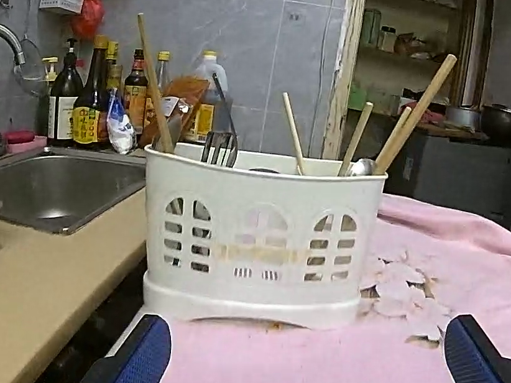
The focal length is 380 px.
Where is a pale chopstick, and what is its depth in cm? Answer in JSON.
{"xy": [165, 139], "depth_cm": 24.6}
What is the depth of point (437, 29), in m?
2.05
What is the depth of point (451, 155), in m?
1.32
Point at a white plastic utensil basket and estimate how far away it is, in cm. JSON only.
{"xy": [237, 243], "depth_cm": 26.6}
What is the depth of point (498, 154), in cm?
133.7
